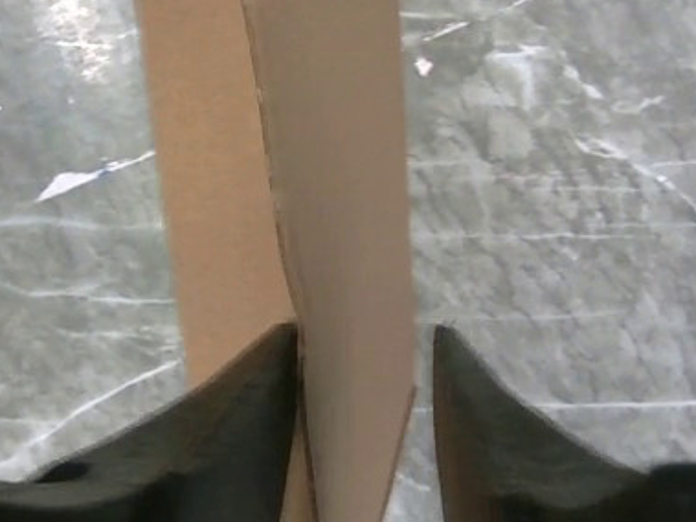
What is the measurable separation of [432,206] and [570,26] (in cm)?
8.4

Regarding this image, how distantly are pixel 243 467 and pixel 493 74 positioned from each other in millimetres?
204

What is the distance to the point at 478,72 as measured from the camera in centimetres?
26.6

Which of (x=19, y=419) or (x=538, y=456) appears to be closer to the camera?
(x=538, y=456)

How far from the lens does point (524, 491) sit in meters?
0.066

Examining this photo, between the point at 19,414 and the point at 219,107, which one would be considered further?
the point at 19,414

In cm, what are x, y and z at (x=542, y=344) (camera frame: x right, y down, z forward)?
(8.1, 3.5, 29.6)

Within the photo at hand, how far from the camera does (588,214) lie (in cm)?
28.2

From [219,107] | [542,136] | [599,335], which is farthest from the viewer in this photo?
[599,335]

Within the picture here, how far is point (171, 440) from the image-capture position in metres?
0.088

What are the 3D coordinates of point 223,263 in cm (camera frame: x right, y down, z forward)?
(-2.5, 0.1, 14.8)

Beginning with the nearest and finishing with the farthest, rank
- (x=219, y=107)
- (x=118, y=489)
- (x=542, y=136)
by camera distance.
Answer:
(x=118, y=489)
(x=219, y=107)
(x=542, y=136)

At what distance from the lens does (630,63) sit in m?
0.266

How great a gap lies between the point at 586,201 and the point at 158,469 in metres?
0.238

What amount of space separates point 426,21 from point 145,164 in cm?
11.6

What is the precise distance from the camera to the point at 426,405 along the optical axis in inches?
11.94

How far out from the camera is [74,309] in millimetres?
287

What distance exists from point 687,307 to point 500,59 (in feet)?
0.428

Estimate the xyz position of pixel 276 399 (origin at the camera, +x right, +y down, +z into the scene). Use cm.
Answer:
(-1.2, 2.4, 12.5)

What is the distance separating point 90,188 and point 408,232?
0.121m

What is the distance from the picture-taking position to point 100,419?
0.300 meters

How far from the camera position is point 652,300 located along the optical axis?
0.960 ft

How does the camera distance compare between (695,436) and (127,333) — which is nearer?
(127,333)
